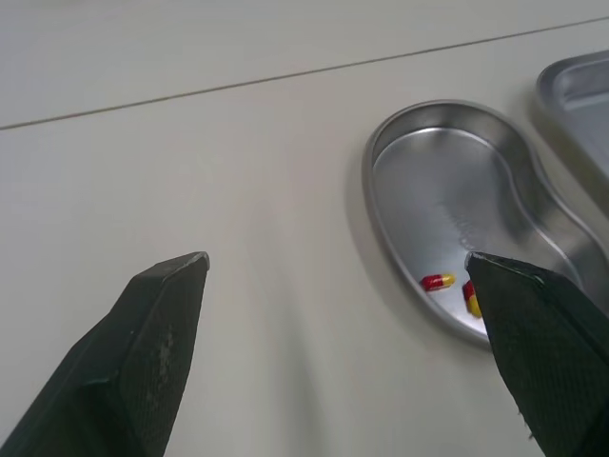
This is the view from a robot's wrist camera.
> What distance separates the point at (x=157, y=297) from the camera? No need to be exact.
7 centimeters
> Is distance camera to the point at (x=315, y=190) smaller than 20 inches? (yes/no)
yes
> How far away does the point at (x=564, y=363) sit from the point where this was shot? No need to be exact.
6 centimeters
